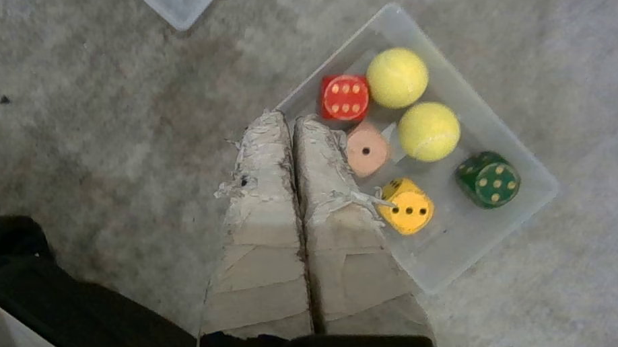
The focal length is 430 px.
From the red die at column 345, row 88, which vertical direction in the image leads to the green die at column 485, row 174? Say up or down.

Down

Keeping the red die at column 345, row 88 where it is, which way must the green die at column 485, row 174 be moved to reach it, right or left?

Left

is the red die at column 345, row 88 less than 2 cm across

No

